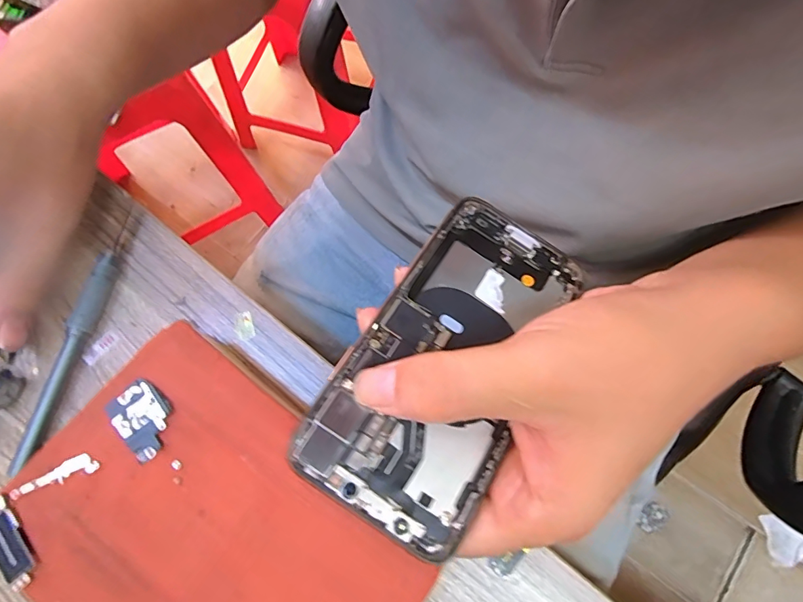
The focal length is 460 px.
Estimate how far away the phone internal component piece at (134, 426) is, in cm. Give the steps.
Edges: (112, 399), (156, 455)
Actual span across the view ≈ 3.1 cm
Span in pixels = √((156 - 112)² + (455 - 399)²) = 71 px
Depth = focal length × actual span / span in pixels = 460 × 3.1 / 71 = 20.1 cm
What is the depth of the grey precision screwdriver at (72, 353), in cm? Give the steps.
Edges: (134, 206), (10, 477)
Actual span across the view ≈ 15.8 cm
Span in pixels = √((134 - 10)² + (477 - 206)²) = 298 px
Depth = focal length × actual span / span in pixels = 460 × 15.8 / 298 = 24.4 cm
